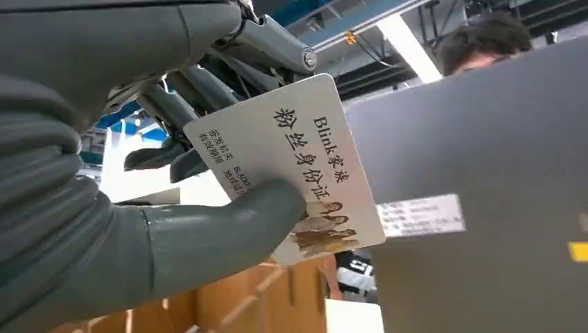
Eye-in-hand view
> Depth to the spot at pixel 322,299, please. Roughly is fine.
8 inches
